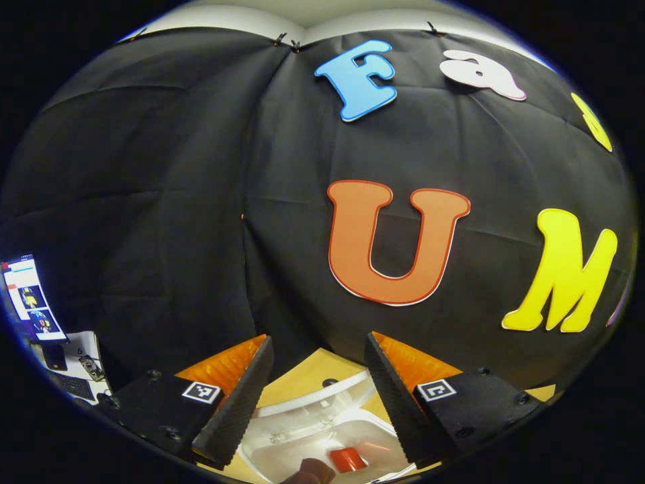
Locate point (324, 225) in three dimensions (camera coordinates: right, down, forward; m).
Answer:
(0.004, -0.042, 0.485)

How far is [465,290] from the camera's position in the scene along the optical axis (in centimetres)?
33.7

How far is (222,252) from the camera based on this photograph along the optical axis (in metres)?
0.568

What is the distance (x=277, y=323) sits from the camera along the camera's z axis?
0.610 metres

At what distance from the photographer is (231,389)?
70 millimetres

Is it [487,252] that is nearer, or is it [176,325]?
[487,252]

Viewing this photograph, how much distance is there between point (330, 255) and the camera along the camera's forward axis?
0.484 meters

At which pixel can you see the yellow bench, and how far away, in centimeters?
(304, 376), 56.2 centimeters

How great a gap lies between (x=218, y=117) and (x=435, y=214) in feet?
2.010

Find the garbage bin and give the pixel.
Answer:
(325,437)

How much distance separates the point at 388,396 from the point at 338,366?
0.631 metres

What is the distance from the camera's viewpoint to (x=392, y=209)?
402 mm

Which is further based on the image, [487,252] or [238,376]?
[487,252]

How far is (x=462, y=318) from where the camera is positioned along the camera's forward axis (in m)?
0.340

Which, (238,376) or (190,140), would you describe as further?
(190,140)

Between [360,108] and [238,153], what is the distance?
354 mm

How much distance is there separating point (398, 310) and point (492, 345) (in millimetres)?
247

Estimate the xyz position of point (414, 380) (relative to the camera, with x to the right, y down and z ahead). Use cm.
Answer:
(4.5, 7.6, 7.7)

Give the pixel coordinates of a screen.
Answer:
(29, 300)

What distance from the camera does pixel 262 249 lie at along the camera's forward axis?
1.895ft
